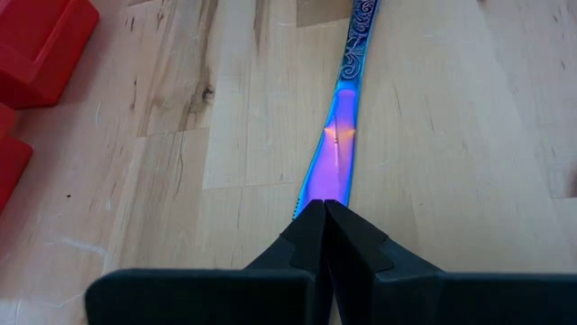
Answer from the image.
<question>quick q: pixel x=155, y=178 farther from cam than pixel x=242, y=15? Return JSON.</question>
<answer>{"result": false}</answer>
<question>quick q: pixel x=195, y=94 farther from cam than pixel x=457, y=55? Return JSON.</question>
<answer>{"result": true}</answer>
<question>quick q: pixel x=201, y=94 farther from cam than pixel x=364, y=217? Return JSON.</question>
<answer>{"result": true}</answer>
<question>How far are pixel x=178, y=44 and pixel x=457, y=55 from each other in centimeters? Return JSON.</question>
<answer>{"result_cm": 13.4}</answer>
